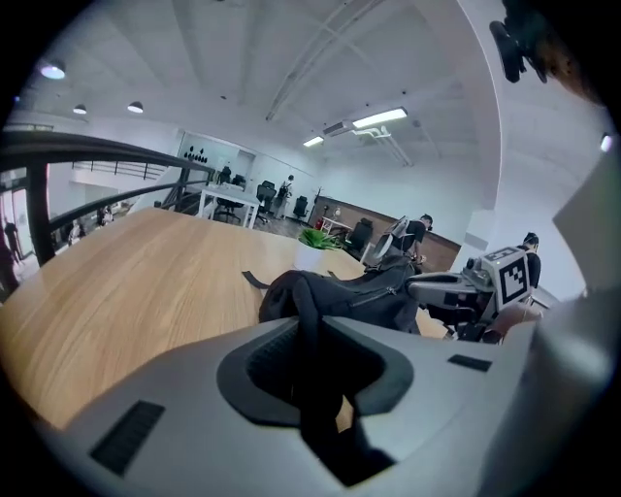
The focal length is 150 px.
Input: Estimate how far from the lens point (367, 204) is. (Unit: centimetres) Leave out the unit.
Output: 359.7
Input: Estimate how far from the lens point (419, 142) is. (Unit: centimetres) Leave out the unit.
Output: 215.2
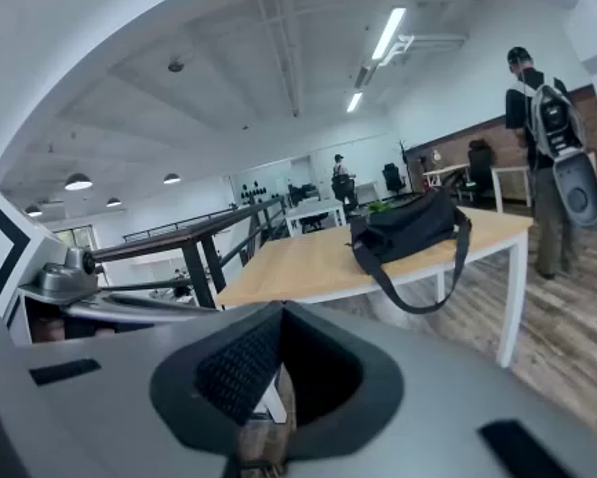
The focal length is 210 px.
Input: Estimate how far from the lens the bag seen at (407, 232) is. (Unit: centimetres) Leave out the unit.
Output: 66.1
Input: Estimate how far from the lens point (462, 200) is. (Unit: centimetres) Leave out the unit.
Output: 337.4
